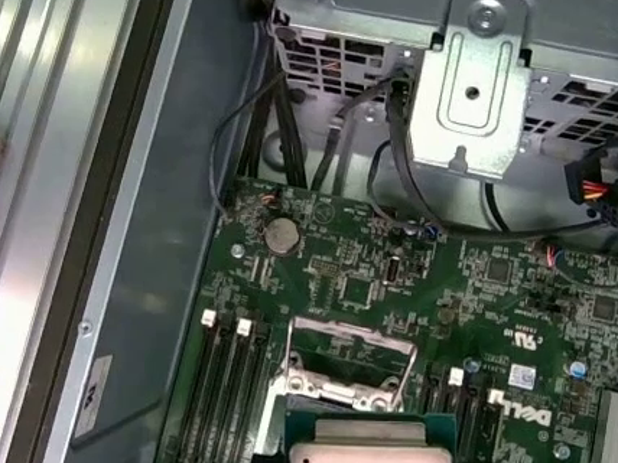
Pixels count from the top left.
(1) Report the depth value at the point at (x=530, y=214).
1: 12.9in
2: 19.2in
Solution: 1: 12.9in
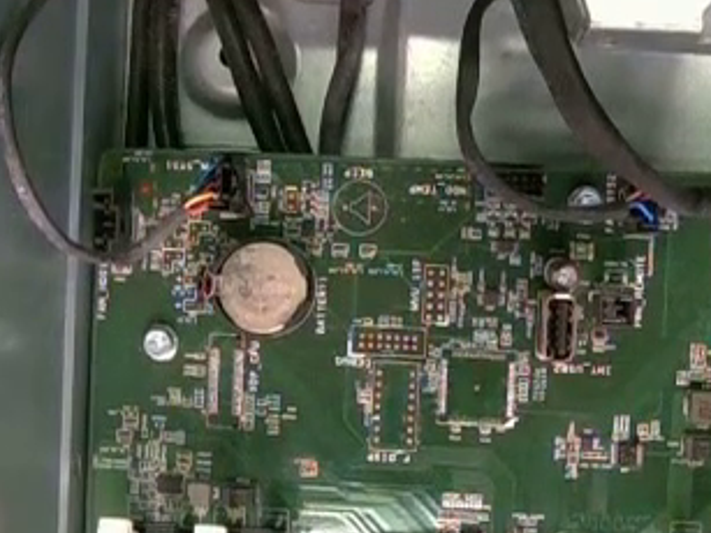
(2) Report the depth value at the point at (x=642, y=480).
1: 13.0in
2: 7.9in
3: 4.8in
Solution: 2: 7.9in
